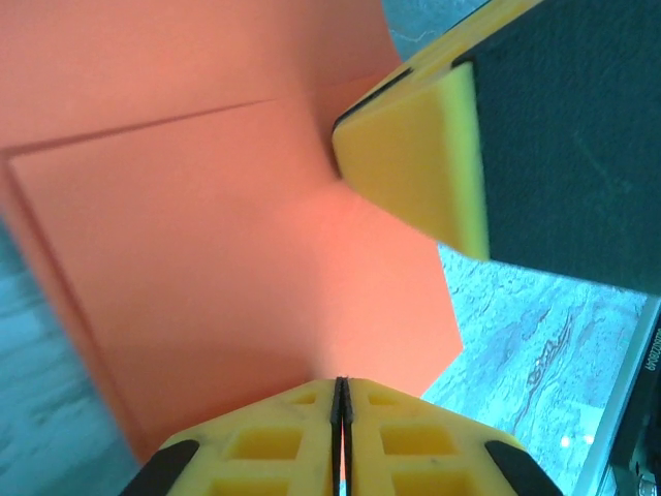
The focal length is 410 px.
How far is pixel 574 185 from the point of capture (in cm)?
6.2

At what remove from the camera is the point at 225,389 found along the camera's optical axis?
0.081 metres

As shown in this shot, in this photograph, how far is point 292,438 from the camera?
0.068m

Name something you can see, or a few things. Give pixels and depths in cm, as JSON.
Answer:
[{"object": "paper", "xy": [207, 258], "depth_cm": 7.8}]

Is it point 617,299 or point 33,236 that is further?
point 617,299

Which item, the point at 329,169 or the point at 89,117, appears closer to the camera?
the point at 89,117

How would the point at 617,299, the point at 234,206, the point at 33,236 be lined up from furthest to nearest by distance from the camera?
the point at 617,299 → the point at 234,206 → the point at 33,236

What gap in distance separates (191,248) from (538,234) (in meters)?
0.062

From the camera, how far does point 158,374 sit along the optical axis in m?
0.073

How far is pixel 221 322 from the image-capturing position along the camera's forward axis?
80 millimetres

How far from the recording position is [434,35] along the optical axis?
0.122m

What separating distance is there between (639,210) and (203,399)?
8.2cm

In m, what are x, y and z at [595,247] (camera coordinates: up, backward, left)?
(0.000, -0.066, -0.043)

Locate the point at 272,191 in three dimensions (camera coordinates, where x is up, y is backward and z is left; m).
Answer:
(0.012, -0.087, 0.014)

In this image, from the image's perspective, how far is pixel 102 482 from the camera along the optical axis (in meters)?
0.067

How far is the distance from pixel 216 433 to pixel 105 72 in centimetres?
6.2

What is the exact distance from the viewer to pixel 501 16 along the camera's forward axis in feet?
0.215

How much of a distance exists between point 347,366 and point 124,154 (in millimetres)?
69
